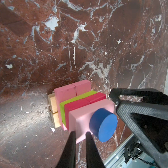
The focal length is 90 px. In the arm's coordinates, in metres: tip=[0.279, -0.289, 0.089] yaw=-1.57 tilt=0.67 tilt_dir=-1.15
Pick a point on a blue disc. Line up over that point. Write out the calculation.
Blue disc: pixel (103, 125)
Spot straight below the gripper: (67, 123)
Offset right in the image ≈ 0.019 m
Offset up in the image ≈ 0.012 m, ignoring height (the point only appears below the landing spot because of the viewpoint)
Image right, in the arm's axes = (cos(yaw), sin(yaw)) = (cos(-1.57), sin(-1.57)) = (0.001, -1.000)
Image up, in the arm's axes = (-sin(yaw), cos(yaw)) = (1.000, 0.001)
Move = offset right × image right + offset up × image up = 0.019 × (0.001, -1.000) + 0.012 × (1.000, 0.001) = (0.012, -0.019) m
Goal = tip + move = (0.279, -0.289) + (0.012, -0.019) = (0.291, -0.308) m
Length of the move = √(0.012² + (-0.019)²) = 0.022 m
Lined up already (within 0.02 m)? 0.022 ≥ 0.02, so no
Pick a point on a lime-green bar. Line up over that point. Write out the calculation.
Lime-green bar: pixel (75, 99)
Spot straight below the gripper: (67, 123)
Offset right in the image ≈ 0.021 m
Offset up in the image ≈ 0.021 m
Image right, in the arm's axes = (cos(yaw), sin(yaw)) = (cos(-1.57), sin(-1.57)) = (0.001, -1.000)
Image up, in the arm's axes = (-sin(yaw), cos(yaw)) = (1.000, 0.001)
Move = offset right × image right + offset up × image up = 0.021 × (0.001, -1.000) + 0.021 × (1.000, 0.001) = (0.021, -0.021) m
Goal = tip + move = (0.279, -0.289) + (0.021, -0.021) = (0.300, -0.310) m
Length of the move = √(0.021² + (-0.021)²) = 0.030 m
Lined up already (within 0.02 m)? 0.030 ≥ 0.02, so no
